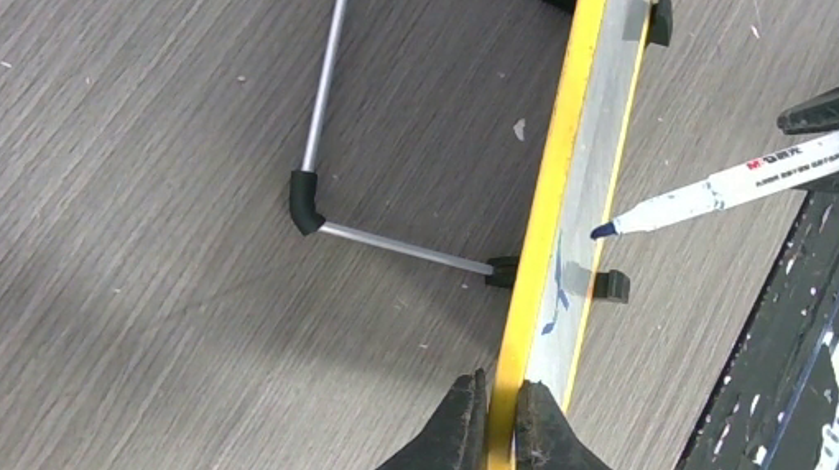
What's the approach distance from the fingertips to the white marker? I need it in cm. Just the number. -> 7
Does the white marker lie on the left-hand or right-hand side of the gripper? -> right
